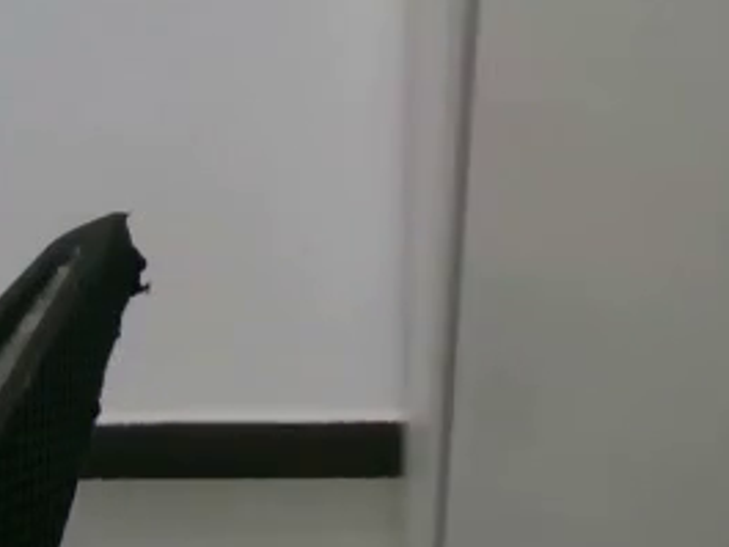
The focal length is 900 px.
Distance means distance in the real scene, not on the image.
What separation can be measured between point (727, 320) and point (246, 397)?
1.655ft

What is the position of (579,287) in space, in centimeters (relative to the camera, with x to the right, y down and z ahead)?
(12.3, 0.8, 50.8)

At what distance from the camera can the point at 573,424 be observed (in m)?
0.565

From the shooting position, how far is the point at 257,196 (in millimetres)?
783

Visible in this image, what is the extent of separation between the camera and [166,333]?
851 mm

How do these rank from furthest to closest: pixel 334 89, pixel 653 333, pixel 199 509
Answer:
pixel 199 509 → pixel 334 89 → pixel 653 333

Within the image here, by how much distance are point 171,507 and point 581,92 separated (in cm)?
62.0

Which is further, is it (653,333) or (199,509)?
(199,509)

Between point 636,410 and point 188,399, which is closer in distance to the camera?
point 636,410

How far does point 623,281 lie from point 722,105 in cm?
11.3

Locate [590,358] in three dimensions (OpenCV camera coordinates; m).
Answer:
(0.137, 0.052, 0.536)

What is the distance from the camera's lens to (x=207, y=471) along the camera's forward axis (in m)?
0.912

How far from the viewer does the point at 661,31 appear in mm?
430

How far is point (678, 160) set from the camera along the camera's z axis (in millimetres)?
468

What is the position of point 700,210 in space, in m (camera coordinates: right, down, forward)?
(0.185, -0.035, 0.483)

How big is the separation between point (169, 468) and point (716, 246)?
0.613 metres

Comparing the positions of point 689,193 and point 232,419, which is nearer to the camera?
point 689,193

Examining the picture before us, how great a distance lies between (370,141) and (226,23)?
0.493 feet

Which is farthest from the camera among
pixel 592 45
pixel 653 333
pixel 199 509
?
pixel 199 509

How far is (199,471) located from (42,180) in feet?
1.088

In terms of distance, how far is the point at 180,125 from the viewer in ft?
2.464

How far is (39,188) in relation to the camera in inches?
30.53

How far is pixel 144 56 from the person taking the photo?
72.4 cm
